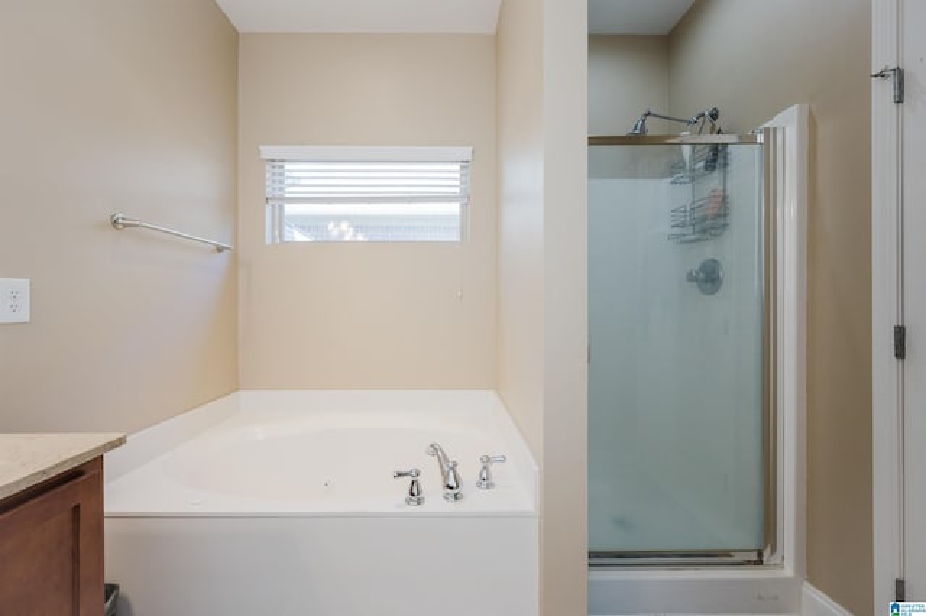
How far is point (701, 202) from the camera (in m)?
1.774
